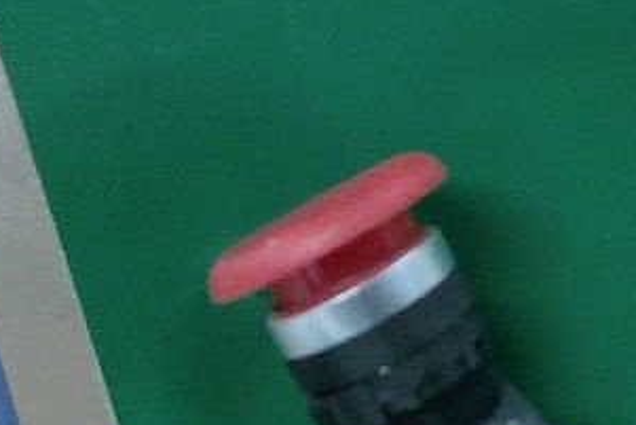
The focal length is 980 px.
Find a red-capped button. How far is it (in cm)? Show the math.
Location: (343, 235)
Opposite edges: (234, 299), (445, 178)
Apparent size = √((445 - 234)² + (299 - 178)²) = 243 px
Actual size ≈ 3.5 cm
Depth = focal length · actual size / apparent size = 980 · 3.5 / 243 = 14.1 cm
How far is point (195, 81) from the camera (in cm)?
15.8
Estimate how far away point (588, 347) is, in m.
0.158
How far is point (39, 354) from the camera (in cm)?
22.6
